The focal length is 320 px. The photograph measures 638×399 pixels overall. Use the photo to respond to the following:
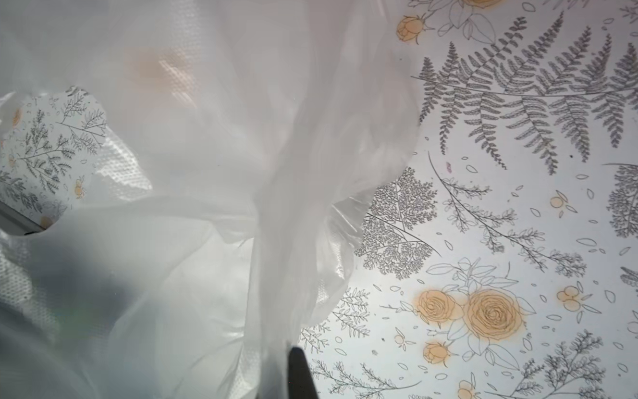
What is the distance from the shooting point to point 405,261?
0.958ft

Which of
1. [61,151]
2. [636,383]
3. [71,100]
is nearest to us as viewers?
[636,383]

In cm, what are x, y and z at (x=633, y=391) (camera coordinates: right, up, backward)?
(22.2, -12.7, -26.5)

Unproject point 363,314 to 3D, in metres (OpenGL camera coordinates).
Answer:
(0.039, -0.098, -0.310)

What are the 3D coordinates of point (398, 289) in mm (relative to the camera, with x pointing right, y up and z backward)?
(67, -73, -298)

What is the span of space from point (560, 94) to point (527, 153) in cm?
4.2

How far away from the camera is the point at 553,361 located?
276mm

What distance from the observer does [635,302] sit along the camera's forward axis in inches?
10.06

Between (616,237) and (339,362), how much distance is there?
0.235 metres

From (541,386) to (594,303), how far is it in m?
0.073

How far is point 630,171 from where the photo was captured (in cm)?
24.2

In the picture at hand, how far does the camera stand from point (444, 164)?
27.0 centimetres

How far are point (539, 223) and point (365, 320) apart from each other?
0.157m

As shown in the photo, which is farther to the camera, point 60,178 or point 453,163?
point 60,178

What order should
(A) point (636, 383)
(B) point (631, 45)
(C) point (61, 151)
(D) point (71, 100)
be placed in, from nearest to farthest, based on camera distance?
(B) point (631, 45) → (A) point (636, 383) → (D) point (71, 100) → (C) point (61, 151)

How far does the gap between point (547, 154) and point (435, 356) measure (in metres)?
0.176

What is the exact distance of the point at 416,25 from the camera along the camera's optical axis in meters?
0.258

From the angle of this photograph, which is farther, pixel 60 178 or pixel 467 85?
pixel 60 178

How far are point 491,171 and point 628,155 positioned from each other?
0.079m

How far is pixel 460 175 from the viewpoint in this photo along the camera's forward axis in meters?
0.269

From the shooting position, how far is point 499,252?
272 millimetres

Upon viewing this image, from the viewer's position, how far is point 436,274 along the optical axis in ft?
0.942

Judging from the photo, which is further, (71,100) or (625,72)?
(71,100)
